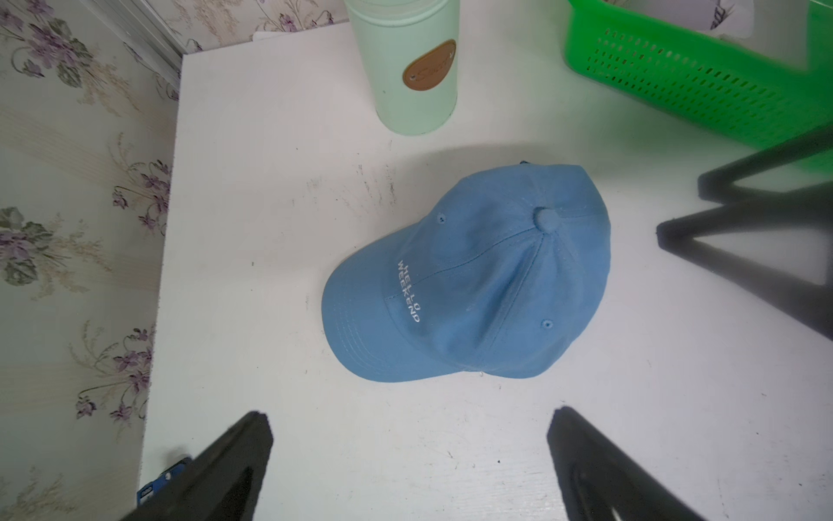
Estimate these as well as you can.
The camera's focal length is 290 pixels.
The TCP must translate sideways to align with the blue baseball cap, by 4.4 cm to the right.
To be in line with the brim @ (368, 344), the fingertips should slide 3.9 cm to the left.
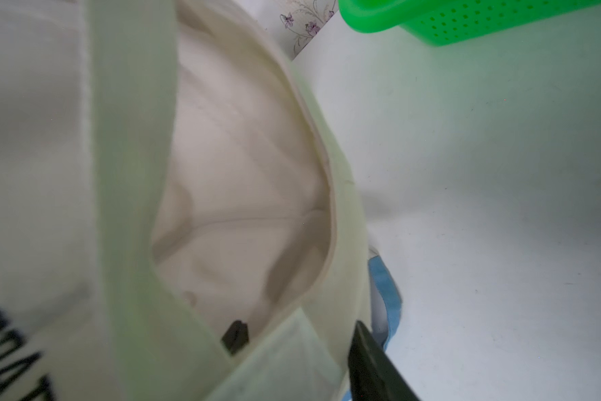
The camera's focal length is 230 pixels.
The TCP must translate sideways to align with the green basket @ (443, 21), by 11.5 cm to the right.
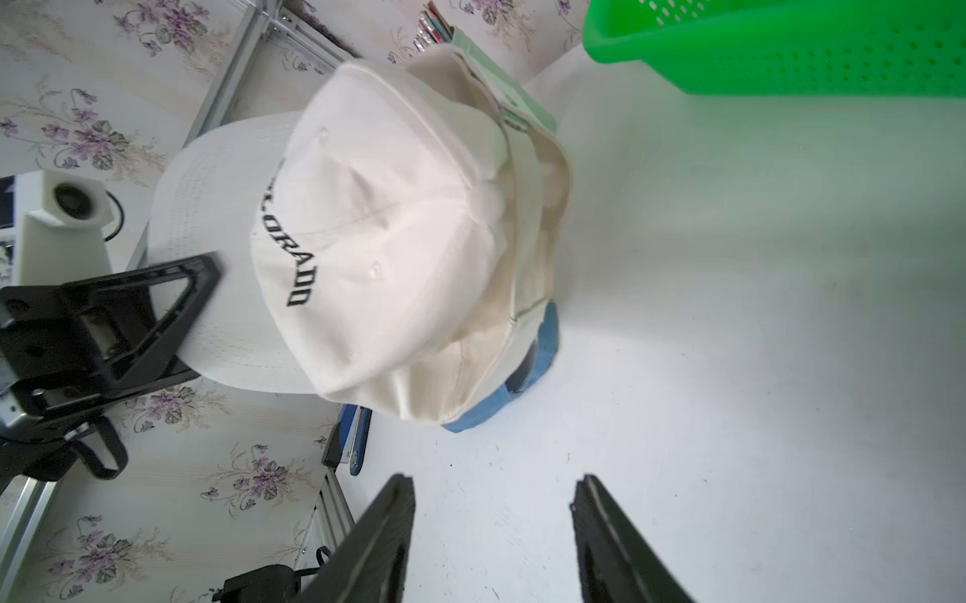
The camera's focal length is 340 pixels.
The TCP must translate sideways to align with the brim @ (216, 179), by 17.6 cm to the left.
